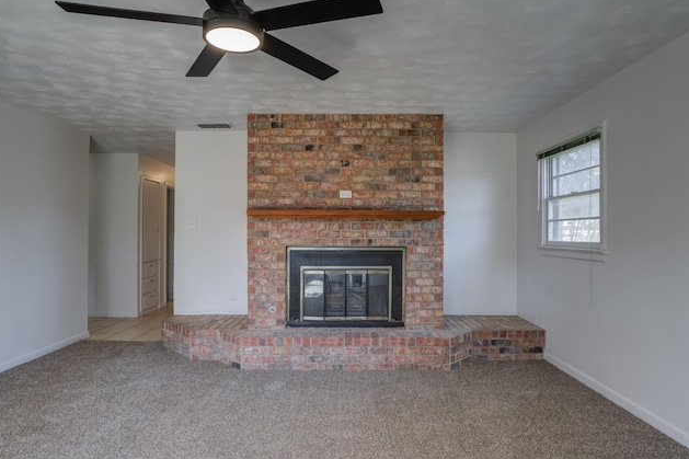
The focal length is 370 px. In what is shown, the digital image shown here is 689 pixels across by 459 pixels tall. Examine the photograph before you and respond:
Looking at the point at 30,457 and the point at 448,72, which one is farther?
the point at 448,72

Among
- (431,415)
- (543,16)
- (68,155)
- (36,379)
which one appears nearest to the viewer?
(543,16)

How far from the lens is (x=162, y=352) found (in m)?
3.82

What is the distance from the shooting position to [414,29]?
2.14 metres

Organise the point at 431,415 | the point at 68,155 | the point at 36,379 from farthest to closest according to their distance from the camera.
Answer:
the point at 68,155 > the point at 36,379 > the point at 431,415

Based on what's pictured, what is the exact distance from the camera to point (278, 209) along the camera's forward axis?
3620 mm

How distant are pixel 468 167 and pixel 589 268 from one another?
1.71m

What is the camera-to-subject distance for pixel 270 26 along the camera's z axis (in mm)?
1724

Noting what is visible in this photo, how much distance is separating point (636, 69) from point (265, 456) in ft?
11.3

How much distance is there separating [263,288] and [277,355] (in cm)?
66

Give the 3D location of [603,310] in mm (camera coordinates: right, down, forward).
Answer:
(2003, 628, 2913)

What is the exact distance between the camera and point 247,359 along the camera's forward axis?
3.40m

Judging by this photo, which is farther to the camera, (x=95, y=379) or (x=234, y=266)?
(x=234, y=266)

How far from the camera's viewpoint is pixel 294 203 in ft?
12.1

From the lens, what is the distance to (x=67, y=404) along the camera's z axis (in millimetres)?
2670

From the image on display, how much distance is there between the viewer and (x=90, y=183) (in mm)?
5349

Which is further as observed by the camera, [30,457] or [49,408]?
[49,408]

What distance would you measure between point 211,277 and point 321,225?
1548 mm

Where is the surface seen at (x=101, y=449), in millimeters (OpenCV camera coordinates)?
(-1386, 1254, 2128)

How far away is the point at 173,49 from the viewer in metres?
2.40

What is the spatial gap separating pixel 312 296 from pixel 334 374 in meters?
0.79

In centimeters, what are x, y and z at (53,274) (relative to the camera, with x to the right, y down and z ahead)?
(-301, 46, 385)

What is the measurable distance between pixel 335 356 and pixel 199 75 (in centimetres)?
251
